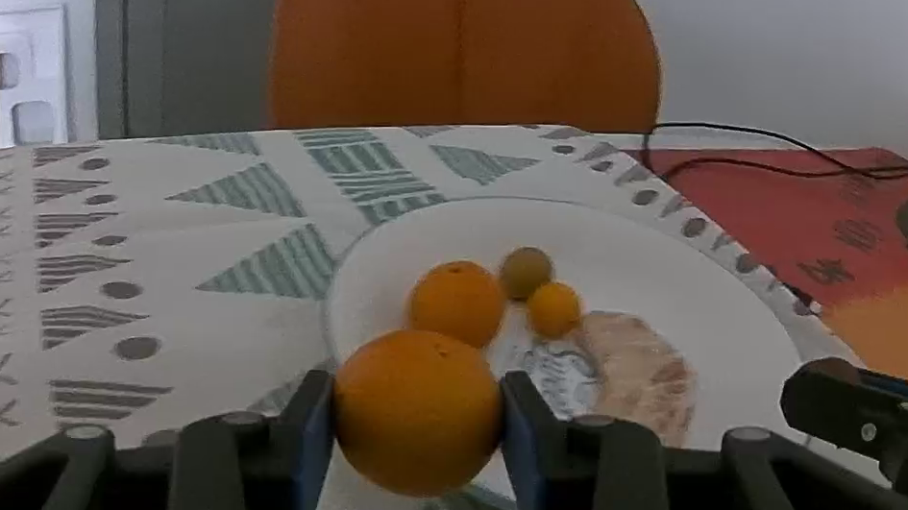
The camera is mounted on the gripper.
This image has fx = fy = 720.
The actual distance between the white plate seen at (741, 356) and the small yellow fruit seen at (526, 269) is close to 109mm.
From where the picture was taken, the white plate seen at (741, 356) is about 294mm away.
